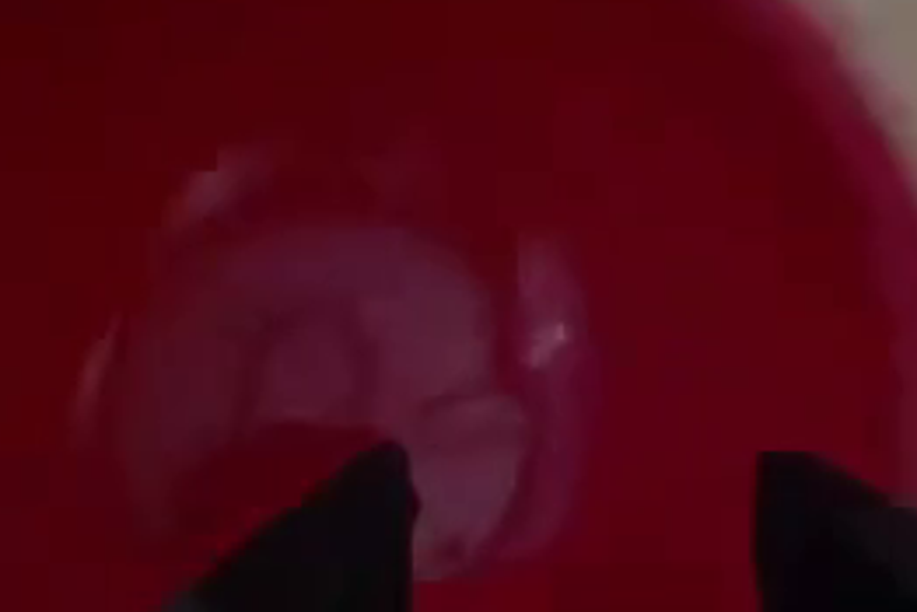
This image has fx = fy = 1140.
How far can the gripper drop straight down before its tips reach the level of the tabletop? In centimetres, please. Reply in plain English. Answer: I'd estimate 4 centimetres.
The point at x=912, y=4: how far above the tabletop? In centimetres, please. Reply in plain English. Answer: Its height is 0 centimetres.
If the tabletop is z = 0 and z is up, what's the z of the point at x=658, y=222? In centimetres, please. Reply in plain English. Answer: Its height is 2 centimetres.
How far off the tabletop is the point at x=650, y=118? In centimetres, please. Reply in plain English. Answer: Its height is 3 centimetres.
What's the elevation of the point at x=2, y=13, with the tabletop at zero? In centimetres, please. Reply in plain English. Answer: Its height is 3 centimetres.
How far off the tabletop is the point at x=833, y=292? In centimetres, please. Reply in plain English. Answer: Its height is 4 centimetres.
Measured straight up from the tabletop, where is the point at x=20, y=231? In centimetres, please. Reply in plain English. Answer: It's 2 centimetres up.
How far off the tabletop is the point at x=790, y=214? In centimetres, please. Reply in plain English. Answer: It's 3 centimetres up.
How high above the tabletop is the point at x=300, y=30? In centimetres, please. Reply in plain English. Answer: It's 2 centimetres up.
